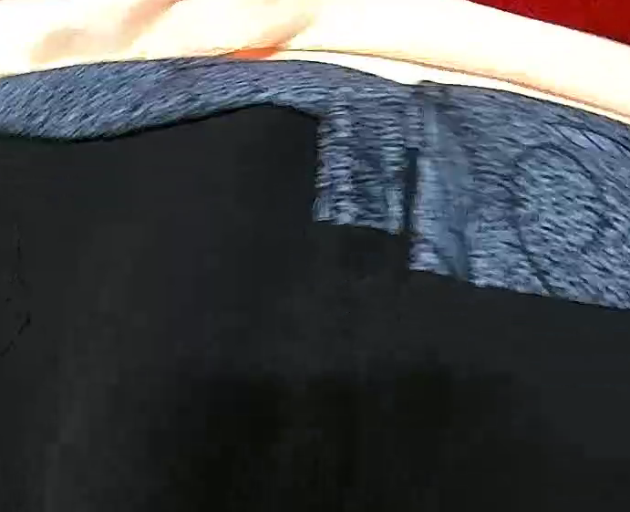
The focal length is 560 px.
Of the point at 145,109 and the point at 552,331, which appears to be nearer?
the point at 552,331

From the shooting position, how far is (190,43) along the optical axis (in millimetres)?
246

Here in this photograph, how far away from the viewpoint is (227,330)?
0.15 m

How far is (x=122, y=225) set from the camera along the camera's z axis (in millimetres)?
175

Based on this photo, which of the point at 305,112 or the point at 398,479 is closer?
the point at 398,479

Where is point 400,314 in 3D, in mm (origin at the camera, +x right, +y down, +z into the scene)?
(23, 15, 147)

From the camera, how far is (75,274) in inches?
6.71

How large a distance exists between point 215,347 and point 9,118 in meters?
0.15

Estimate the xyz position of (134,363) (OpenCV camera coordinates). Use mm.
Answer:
(-49, 28, 145)

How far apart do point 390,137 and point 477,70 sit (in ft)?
0.29

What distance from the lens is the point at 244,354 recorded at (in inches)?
5.62

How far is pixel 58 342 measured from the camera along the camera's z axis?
0.16m

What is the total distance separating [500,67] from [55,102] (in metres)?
0.18

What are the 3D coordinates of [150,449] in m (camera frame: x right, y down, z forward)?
(-0.042, 0.048, 0.132)

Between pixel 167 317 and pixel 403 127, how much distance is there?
9.0 centimetres

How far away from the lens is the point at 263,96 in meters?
0.19

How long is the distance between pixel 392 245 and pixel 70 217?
0.11 meters

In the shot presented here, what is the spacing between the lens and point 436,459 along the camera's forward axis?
12.9 centimetres

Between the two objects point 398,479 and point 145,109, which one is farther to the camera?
point 145,109

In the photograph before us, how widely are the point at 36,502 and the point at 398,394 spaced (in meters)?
0.11

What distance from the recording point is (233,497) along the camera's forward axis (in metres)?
0.12
